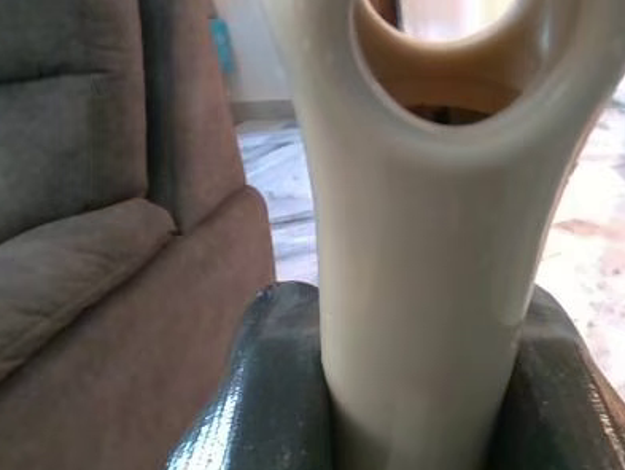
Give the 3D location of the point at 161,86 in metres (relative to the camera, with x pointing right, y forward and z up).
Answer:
(-0.215, 0.956, 0.210)

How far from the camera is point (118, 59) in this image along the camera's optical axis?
2.949 ft

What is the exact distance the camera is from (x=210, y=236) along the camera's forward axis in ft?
3.309

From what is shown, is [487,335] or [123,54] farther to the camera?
[123,54]

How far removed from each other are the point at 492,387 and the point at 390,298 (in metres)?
0.016

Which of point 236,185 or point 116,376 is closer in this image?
point 116,376

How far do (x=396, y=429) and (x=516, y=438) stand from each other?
12 mm

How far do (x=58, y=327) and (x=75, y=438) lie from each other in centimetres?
14.4

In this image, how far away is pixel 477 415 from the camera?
0.067 metres

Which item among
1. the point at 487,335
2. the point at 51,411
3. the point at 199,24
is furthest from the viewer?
the point at 199,24

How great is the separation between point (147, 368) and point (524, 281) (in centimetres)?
89.2

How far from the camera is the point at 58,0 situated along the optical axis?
866 millimetres

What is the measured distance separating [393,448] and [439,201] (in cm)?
2.9

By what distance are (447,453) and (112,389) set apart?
0.851m

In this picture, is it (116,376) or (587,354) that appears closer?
(587,354)

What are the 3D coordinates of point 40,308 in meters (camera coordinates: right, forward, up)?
(-0.326, 0.797, -0.089)

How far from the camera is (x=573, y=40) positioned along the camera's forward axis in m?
0.062

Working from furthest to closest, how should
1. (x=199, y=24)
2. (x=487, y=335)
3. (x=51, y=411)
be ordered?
(x=199, y=24), (x=51, y=411), (x=487, y=335)

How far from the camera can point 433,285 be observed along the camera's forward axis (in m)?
0.058

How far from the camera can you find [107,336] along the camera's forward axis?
2.780 ft

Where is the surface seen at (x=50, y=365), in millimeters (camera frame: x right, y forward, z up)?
(-318, 799, -159)

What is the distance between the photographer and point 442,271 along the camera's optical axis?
5.7 cm

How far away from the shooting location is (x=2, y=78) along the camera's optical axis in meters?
0.911
